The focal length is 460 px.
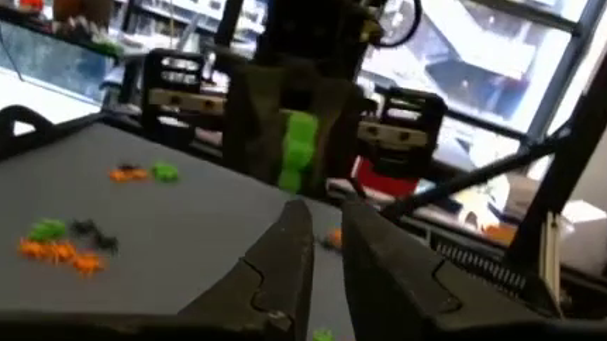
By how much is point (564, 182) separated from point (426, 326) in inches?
29.63

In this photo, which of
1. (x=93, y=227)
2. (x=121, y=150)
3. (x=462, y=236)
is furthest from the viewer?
(x=462, y=236)

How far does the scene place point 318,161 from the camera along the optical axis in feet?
0.755

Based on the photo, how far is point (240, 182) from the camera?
2.290 feet

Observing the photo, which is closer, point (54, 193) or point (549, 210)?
point (54, 193)

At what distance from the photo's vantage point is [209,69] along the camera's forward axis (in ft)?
0.891

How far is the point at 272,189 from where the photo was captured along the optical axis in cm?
72.0

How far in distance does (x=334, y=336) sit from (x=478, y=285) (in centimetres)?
38.6

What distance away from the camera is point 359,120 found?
262 millimetres

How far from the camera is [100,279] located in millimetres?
382

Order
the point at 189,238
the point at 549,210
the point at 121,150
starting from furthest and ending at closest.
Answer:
1. the point at 549,210
2. the point at 121,150
3. the point at 189,238

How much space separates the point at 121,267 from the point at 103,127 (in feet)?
1.250

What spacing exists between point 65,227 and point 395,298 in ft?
1.443

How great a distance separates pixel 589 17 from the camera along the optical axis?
10.423ft

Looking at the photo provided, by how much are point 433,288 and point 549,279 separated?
2.322 feet

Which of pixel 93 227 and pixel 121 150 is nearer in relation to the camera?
pixel 93 227

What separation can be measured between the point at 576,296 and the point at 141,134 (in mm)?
745

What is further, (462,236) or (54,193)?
(462,236)

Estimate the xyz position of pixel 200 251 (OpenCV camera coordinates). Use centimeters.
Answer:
(-10.9, 8.5, 48.0)

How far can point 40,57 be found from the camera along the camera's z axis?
301.1 cm

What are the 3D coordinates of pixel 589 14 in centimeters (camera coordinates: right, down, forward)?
(194.5, -106.6, 317.3)

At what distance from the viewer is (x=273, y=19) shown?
0.266 meters

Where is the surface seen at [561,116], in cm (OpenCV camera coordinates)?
(182.3, -39.0, 334.2)
